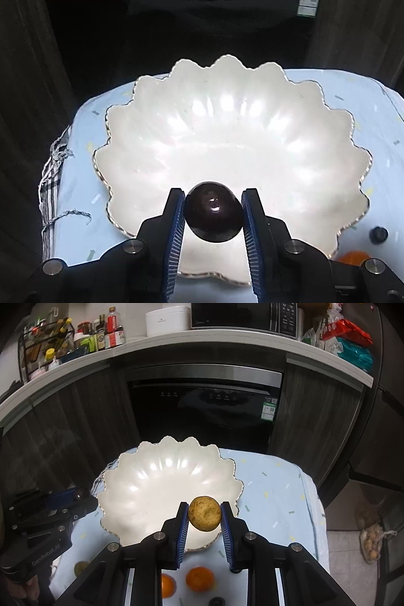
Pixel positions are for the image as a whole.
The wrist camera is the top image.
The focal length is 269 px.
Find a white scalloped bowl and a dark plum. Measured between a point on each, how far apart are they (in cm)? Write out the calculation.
White scalloped bowl: pixel (229, 136), depth ≈ 34.2 cm
Dark plum: pixel (213, 217), depth ≈ 10.5 cm
Gap across the image ≈ 3.3 cm
Depth gap = 34.2 - 10.5 = 23.7 cm
Total distance = sqrt(gap across the image^2 + depth gap^2) = sqrt(3.3^2 + 23.7^2) = 23.9 cm
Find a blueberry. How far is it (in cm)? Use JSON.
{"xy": [377, 234], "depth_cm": 24.5}
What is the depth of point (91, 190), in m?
0.284
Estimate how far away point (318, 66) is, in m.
0.630
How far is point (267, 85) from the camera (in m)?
0.355
